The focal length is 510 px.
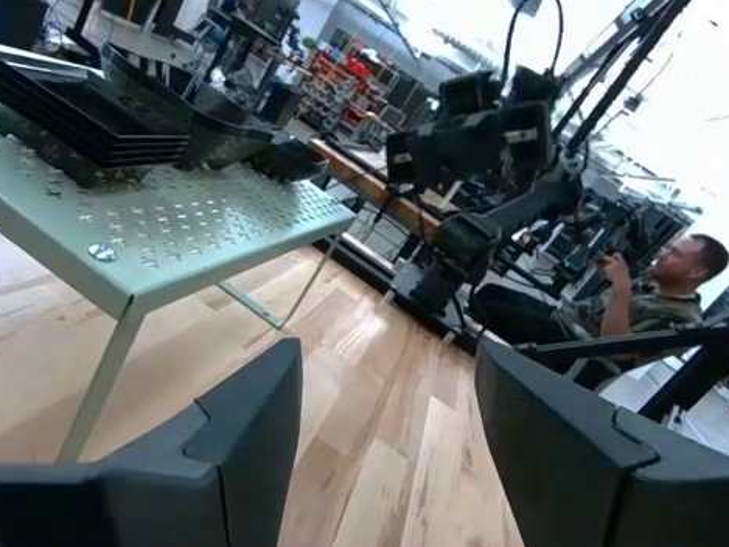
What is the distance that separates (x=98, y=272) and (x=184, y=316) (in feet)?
0.782

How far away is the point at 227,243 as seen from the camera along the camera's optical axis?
10.18 inches

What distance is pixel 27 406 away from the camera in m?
0.263

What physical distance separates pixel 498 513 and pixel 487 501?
0.013 m

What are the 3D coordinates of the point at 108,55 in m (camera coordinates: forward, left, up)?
(0.284, 0.147, 0.125)

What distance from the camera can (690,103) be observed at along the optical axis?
3210 millimetres

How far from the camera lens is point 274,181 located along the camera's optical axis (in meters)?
0.413

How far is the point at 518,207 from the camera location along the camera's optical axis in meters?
0.789

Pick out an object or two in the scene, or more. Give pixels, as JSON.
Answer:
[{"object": "piles", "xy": [86, 103]}]

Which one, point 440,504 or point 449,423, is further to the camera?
point 449,423

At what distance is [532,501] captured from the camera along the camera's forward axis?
0.082 metres

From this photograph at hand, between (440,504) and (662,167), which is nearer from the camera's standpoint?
(440,504)

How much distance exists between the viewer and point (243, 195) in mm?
338

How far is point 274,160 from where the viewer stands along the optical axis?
0.407 metres

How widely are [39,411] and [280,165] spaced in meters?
0.243

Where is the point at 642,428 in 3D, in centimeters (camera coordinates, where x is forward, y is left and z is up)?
(6.9, -3.8, -2.1)

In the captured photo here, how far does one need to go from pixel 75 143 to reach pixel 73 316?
17.4cm
